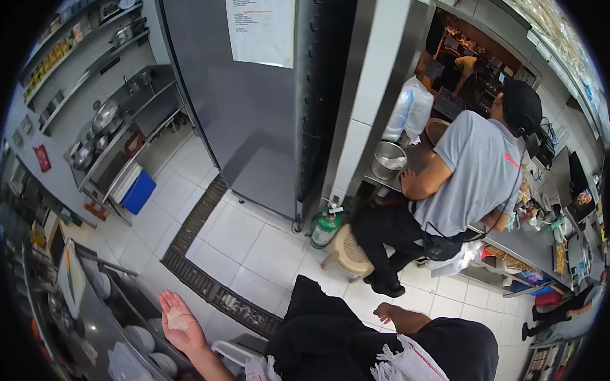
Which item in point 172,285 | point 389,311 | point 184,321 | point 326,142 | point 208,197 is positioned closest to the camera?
point 184,321

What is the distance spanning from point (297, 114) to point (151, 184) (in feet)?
6.123

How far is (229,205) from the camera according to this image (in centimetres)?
166.6

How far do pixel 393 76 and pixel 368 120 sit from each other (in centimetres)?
16.9

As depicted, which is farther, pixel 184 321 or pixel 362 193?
pixel 362 193

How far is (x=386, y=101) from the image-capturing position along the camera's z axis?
0.483m

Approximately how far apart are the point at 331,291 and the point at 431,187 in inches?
42.87

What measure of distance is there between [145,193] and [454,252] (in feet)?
8.189

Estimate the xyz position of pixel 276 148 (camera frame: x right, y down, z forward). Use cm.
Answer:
(-27.4, -41.0, 192.1)

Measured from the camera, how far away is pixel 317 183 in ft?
3.494

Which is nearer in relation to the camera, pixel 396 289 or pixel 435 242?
pixel 435 242

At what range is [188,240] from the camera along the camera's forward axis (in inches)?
61.41

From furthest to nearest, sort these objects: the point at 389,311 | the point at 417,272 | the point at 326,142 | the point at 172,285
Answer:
the point at 417,272
the point at 172,285
the point at 326,142
the point at 389,311

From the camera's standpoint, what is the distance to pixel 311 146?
78.8 centimetres

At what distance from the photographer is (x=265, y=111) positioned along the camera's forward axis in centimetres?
163.9

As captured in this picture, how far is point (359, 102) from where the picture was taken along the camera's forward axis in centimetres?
52.3

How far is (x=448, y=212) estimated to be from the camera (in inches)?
23.13

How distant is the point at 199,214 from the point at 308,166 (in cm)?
131.3

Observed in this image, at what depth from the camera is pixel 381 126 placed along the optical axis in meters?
0.559

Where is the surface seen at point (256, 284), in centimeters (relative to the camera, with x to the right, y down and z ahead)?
(-37.7, 72.5, 141.1)

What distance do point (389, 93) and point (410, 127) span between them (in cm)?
47.6

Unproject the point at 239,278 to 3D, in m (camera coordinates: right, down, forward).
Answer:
(-0.520, 0.687, 1.427)

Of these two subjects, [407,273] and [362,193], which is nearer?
[362,193]
